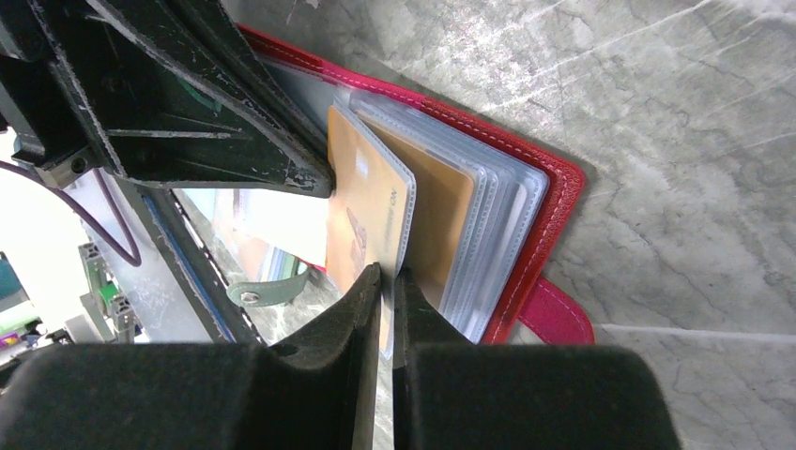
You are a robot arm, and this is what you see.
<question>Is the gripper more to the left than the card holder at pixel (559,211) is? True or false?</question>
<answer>True</answer>
